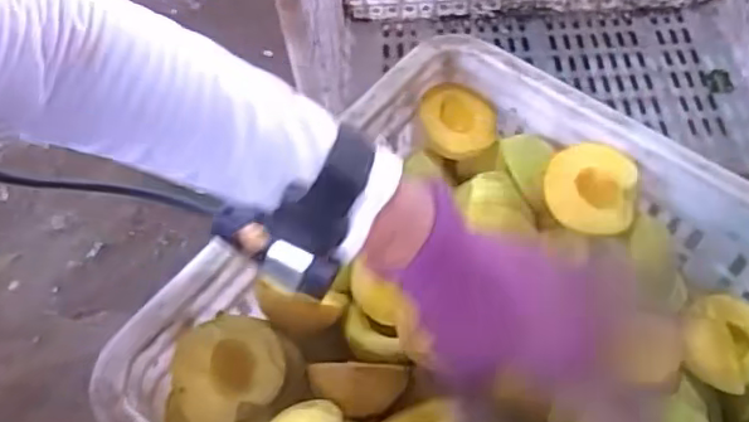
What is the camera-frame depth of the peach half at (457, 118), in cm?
57.1
